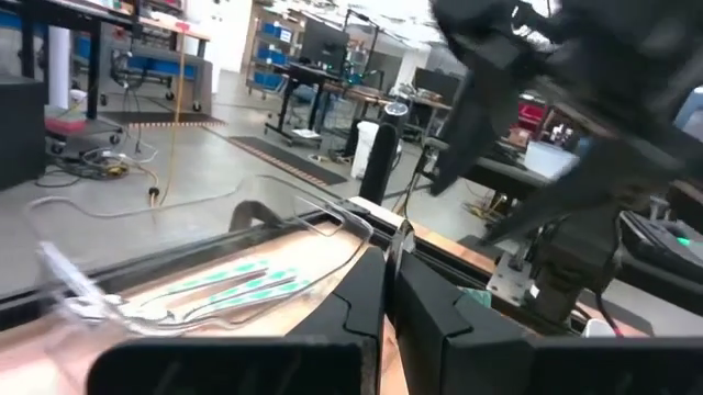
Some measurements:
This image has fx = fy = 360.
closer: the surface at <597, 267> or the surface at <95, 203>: the surface at <597, 267>
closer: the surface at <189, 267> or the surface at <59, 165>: the surface at <189, 267>
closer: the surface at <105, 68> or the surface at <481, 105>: the surface at <481, 105>
